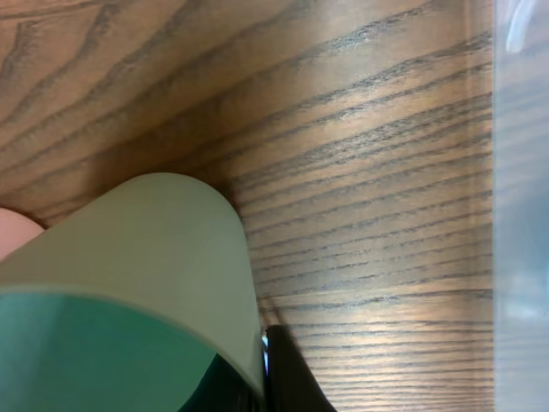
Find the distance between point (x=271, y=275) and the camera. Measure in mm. Close to 154mm.
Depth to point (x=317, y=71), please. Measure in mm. Around 126mm.
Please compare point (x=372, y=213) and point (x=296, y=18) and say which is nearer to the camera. Point (x=296, y=18) is the nearer one.
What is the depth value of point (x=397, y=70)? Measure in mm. Close to 125mm.
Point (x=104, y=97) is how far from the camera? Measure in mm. That's 132mm.
